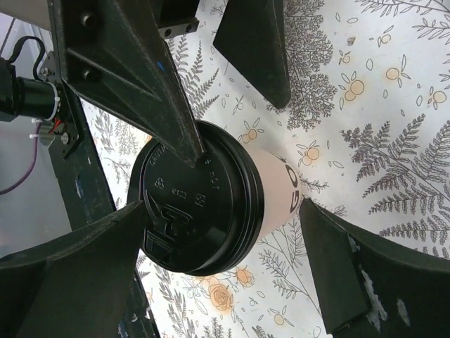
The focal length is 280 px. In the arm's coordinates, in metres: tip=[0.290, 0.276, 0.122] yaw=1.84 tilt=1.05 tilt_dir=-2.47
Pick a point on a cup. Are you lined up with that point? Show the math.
Cup: pixel (209, 209)
Going straight down, the gripper lands at: (222, 207)
Offset right in the picture ≈ 0.000 m
Offset up in the picture ≈ 0.000 m
Picture right, in the arm's axes = (cos(yaw), sin(yaw)) = (cos(1.84), sin(1.84)) = (-0.266, 0.964)
Picture up, in the arm's axes = (-sin(yaw), cos(yaw)) = (-0.964, -0.266)
Move = offset right × picture right + offset up × picture up = 0.000 × (-0.266, 0.964) + 0.000 × (-0.964, -0.266) = (0.000, 0.000) m
Target = tip + move = (0.290, 0.276) + (0.000, 0.000) = (0.290, 0.276) m
Length of the move = √(0.000² + 0.000²) = 0.000 m
Lined up (within 0.02 m)? 0.000 < 0.02, so yes
